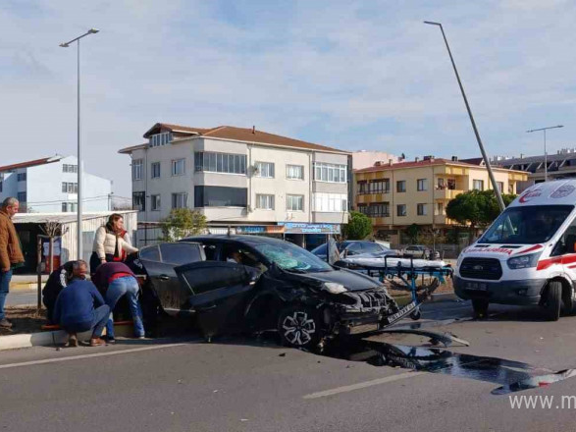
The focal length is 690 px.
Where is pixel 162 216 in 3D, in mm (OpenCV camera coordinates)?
(-10169, 41, 57259)

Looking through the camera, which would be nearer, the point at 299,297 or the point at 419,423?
the point at 419,423

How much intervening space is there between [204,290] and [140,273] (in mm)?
1485

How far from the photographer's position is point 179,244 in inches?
443

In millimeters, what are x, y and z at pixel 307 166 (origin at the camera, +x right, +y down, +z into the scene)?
(1760, -4419, 61853)

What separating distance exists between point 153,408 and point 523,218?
8.92 m

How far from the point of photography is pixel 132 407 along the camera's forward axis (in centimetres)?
645

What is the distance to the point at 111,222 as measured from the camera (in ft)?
35.9

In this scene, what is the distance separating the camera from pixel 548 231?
12.3 meters

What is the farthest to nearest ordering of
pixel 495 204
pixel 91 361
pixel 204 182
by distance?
pixel 495 204 > pixel 204 182 > pixel 91 361

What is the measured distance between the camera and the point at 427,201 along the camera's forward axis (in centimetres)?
7464

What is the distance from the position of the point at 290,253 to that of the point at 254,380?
10.9 feet

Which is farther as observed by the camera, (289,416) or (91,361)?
(91,361)

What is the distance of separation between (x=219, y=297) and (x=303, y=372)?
2.28 meters

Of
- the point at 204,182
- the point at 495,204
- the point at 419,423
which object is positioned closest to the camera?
the point at 419,423

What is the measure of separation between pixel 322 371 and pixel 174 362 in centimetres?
188

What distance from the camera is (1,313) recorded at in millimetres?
10416

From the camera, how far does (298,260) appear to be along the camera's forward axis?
10384mm

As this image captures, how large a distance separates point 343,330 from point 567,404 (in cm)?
341

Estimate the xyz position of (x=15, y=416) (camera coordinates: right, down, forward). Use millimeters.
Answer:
(-2366, 1746, 6224)

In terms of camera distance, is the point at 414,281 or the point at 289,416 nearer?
the point at 289,416

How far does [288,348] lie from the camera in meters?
9.34

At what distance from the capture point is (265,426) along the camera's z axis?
5.78 meters
